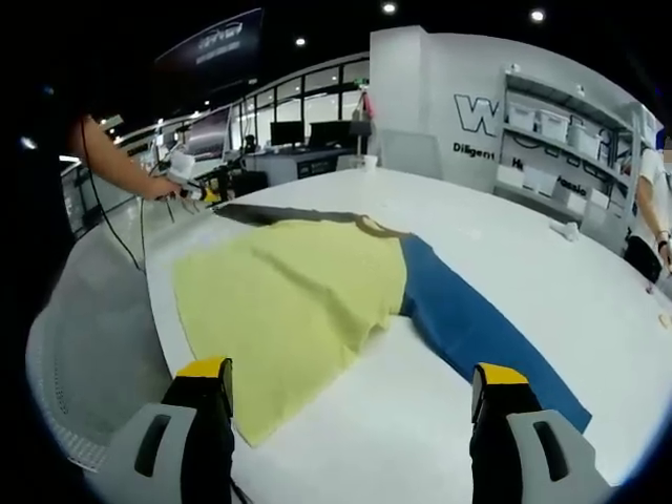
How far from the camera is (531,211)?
0.72 m

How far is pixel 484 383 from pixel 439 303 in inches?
8.05

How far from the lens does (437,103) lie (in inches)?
78.66

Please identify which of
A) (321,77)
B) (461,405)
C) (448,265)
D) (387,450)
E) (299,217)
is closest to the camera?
(387,450)

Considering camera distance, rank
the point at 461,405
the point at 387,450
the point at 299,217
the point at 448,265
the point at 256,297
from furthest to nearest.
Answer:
the point at 299,217 → the point at 448,265 → the point at 256,297 → the point at 461,405 → the point at 387,450

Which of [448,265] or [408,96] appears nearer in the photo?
[448,265]

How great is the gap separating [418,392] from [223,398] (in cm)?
17.4

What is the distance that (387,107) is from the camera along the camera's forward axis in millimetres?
2217

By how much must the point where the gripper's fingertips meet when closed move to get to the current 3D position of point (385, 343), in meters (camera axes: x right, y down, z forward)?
(0.030, 0.032, 0.102)

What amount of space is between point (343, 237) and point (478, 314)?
0.28 metres

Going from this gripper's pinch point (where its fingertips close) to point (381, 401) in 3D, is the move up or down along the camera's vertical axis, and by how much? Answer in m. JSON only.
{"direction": "down", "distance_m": 0.070}

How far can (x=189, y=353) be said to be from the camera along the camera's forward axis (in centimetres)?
19.8

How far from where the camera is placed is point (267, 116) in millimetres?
4453

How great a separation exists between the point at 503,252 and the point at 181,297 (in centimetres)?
61.8

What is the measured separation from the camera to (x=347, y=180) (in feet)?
2.94

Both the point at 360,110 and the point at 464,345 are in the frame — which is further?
the point at 360,110

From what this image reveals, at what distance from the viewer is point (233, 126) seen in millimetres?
5296

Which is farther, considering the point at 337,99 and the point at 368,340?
the point at 337,99

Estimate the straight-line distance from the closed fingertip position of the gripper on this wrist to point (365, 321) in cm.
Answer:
10.2

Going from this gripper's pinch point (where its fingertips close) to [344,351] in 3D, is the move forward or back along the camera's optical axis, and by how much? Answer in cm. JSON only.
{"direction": "forward", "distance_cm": 9.1}

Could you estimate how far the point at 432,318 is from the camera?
25.0 centimetres

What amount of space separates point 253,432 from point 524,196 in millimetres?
2666

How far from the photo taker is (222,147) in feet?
2.14

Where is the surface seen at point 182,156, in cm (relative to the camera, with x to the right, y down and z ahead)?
(-40.4, -26.0, 38.5)

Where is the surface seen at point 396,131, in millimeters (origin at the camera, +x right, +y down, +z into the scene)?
(307, -832, 1209)

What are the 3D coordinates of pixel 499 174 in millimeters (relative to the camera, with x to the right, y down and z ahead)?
(1351, -790, 1537)

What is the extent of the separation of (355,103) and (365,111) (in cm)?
120.9
